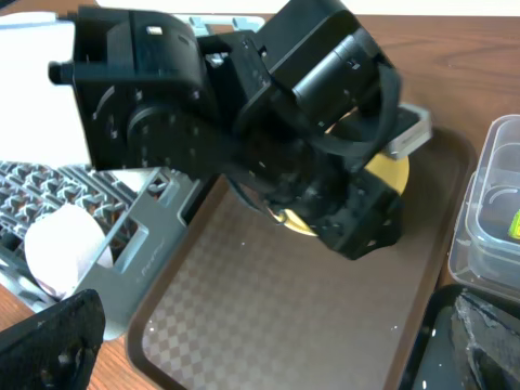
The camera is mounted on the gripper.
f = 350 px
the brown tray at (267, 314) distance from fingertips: 12.2 in.
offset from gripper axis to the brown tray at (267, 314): Left: 0.3 in, down: 8.3 in.
